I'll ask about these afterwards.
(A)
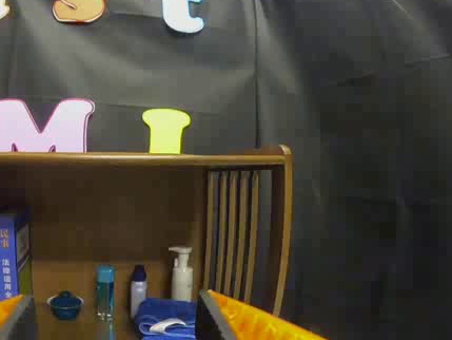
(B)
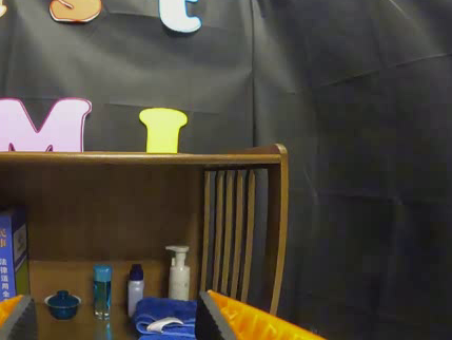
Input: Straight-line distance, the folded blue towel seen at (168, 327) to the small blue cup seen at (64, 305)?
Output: The distance of the folded blue towel seen at (168, 327) from the small blue cup seen at (64, 305) is about 0.231 m.
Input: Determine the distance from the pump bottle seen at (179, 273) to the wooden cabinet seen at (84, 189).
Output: The wooden cabinet seen at (84, 189) lies at a distance from the pump bottle seen at (179, 273) of about 0.289 m.
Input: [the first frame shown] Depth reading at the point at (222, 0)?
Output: The point at (222, 0) has a depth from the camera of 1.286 m.
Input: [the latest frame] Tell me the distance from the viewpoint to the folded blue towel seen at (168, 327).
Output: The folded blue towel seen at (168, 327) sits 0.500 m from the camera.
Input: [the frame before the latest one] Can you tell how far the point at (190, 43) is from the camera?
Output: The z-distance from the camera to the point at (190, 43) is 1.185 m.
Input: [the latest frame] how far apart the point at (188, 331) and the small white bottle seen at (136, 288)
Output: Measured in 3D, the distance from the point at (188, 331) to the small white bottle seen at (136, 288) is 0.183 m.
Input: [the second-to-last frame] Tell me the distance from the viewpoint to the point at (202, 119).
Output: The distance from the camera to the point at (202, 119) comes out to 1.160 m.
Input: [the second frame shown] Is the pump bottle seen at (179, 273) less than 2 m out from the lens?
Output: yes
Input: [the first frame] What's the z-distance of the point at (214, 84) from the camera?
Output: The distance from the camera to the point at (214, 84) is 1.193 m.
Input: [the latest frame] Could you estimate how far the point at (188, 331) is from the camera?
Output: The scene depth at the point at (188, 331) is 0.500 m.
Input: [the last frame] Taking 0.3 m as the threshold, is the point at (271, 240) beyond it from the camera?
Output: yes
